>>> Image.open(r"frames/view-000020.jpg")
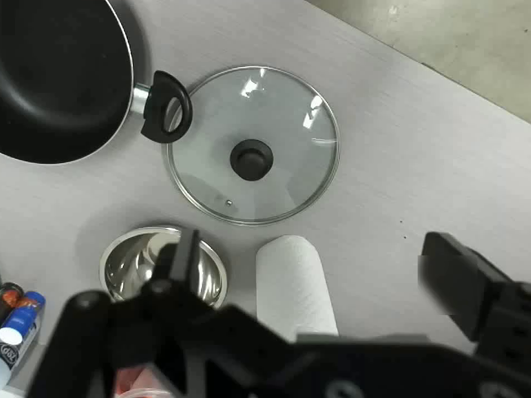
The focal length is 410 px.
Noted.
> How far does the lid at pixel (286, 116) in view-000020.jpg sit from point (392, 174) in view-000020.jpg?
approx 18.0 cm
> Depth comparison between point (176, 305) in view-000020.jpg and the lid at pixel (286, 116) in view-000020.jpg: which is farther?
The lid at pixel (286, 116) in view-000020.jpg, I'd say.
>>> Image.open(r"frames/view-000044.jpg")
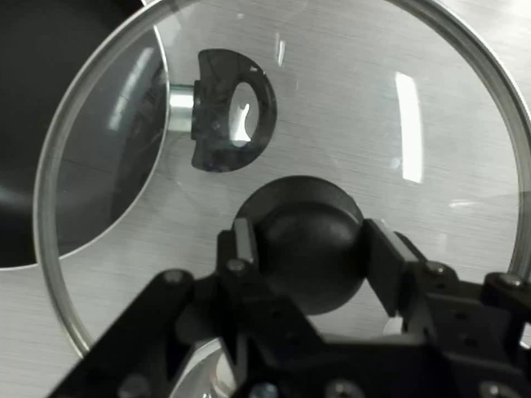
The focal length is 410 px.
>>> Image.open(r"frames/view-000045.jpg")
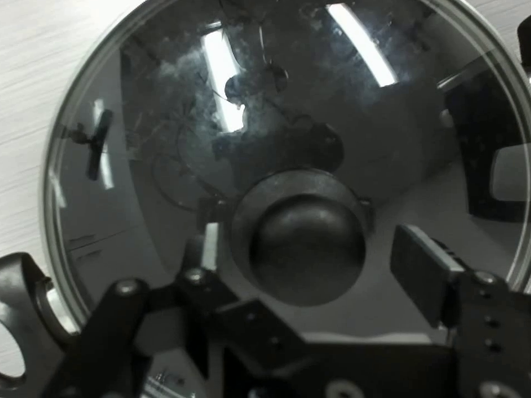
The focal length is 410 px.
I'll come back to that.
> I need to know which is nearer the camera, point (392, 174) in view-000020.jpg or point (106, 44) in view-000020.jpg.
Point (106, 44) in view-000020.jpg is closer to the camera.
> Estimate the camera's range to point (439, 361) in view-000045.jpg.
9.4 cm or so.
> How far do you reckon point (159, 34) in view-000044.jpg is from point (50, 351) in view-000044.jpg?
It's about 36.6 cm.
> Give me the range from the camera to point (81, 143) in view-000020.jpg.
Around 53.0 cm.
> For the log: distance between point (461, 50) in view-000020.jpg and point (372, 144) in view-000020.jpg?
Roughly 99.3 cm in a straight line.
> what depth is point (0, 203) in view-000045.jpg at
Around 30.2 cm.
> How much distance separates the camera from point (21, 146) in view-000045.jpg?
It's 29.4 cm away.
